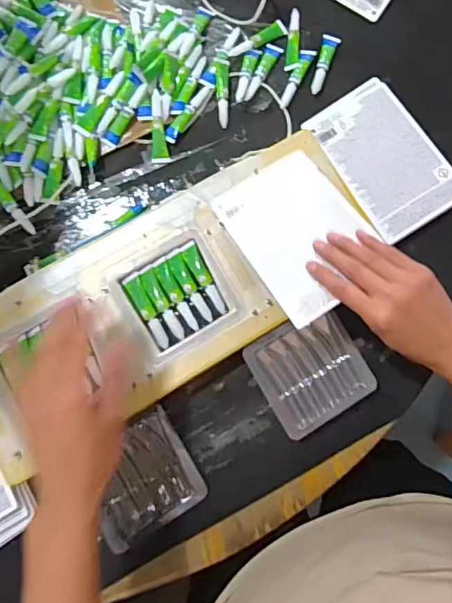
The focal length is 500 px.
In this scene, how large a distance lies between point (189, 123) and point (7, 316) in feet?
0.915

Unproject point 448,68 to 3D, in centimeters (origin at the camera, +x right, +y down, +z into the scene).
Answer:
(27.8, -29.1, 56.2)

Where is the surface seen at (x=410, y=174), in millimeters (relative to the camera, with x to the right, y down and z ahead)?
(211, -146, 535)

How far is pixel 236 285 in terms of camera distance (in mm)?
519

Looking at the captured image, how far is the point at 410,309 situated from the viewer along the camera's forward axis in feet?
1.335

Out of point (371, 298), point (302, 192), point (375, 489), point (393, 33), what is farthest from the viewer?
point (375, 489)

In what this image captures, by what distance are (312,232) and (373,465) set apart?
0.407 m

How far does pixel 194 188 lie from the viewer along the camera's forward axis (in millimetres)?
536

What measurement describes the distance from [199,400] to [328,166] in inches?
11.09

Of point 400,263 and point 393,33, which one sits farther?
point 393,33

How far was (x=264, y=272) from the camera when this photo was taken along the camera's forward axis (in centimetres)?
47.4

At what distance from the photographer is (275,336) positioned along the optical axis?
530mm

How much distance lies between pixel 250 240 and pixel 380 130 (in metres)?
0.213

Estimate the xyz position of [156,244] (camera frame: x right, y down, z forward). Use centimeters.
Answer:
(-6.8, -6.4, 52.8)

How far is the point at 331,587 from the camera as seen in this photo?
1.291 feet

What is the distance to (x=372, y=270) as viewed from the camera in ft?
1.414

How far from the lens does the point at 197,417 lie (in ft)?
1.796

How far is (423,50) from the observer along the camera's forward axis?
56.6cm

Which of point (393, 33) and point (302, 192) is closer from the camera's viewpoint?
point (302, 192)

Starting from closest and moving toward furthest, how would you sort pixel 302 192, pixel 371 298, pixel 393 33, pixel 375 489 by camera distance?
pixel 371 298 → pixel 302 192 → pixel 393 33 → pixel 375 489

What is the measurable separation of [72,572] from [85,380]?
0.420 ft

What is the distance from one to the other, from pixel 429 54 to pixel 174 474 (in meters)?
0.561

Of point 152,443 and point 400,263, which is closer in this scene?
point 400,263
